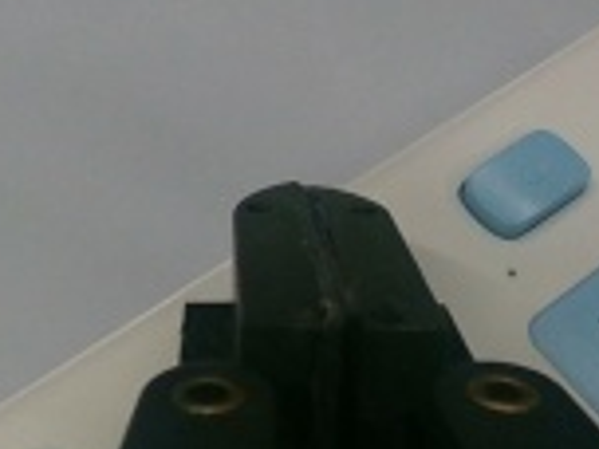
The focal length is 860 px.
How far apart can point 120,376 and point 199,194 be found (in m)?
0.057

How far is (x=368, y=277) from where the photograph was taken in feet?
0.271

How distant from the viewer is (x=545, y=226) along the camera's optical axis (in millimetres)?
124

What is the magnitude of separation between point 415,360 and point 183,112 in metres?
0.106

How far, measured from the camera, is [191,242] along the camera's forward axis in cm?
15.4

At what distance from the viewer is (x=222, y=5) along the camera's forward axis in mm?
185

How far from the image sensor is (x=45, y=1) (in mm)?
183

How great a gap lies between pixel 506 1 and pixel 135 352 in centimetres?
12.1

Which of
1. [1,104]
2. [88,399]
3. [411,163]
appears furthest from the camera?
[1,104]

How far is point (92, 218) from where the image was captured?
15.5 cm

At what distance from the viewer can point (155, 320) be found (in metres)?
0.106

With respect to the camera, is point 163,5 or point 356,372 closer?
point 356,372

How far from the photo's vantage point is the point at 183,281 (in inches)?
5.89

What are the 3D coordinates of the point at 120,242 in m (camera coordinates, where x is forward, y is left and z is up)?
(0.153, 0.033, -0.003)

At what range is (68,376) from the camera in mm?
108

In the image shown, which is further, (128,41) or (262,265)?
(128,41)

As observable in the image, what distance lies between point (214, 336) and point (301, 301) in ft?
0.038

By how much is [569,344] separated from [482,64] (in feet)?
0.265

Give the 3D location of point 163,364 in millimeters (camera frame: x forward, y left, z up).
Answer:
(107, 17, -18)

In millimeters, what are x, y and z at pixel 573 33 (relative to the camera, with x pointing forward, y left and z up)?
(184, -57, 40)

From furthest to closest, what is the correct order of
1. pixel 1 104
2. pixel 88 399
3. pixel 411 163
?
pixel 1 104 > pixel 411 163 > pixel 88 399
